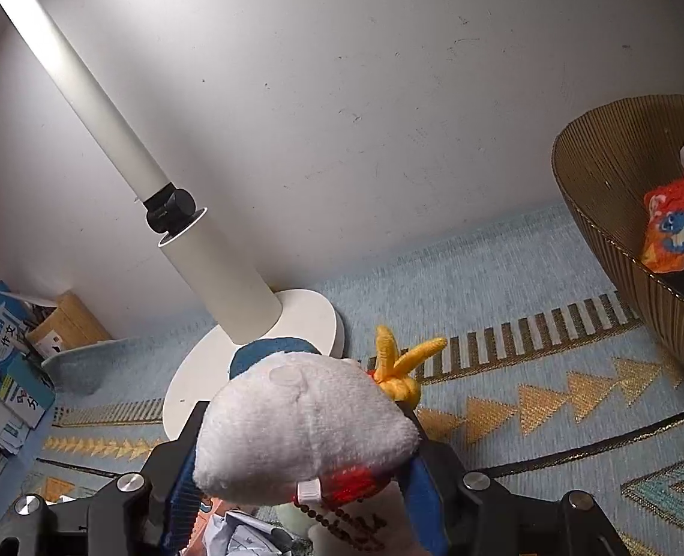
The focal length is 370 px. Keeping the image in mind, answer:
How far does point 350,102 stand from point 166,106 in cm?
14.6

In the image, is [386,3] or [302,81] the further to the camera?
[302,81]

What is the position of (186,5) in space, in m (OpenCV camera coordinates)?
(-0.105, -0.207, 0.202)

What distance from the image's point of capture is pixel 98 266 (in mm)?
364

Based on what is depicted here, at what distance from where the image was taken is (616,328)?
0.502ft

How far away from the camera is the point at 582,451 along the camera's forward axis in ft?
0.39

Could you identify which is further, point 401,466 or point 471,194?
point 471,194

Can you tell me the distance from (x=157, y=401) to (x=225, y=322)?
0.12m

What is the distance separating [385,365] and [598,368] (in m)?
0.11

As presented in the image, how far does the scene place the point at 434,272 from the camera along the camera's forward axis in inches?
10.41

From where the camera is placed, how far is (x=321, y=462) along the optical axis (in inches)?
3.24

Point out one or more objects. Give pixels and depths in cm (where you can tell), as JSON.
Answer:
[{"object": "brown ribbed basket", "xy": [613, 226]}, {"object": "orange toy", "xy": [673, 226]}, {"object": "white plush toy", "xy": [307, 442], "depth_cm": 8.4}]

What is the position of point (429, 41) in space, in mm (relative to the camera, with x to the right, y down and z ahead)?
(62, -156, 204)

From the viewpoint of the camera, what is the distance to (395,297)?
0.861 ft

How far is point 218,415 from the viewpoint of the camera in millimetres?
89

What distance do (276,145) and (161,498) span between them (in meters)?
0.25

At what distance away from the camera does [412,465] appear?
8.7 centimetres

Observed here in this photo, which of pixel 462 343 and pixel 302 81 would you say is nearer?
pixel 462 343
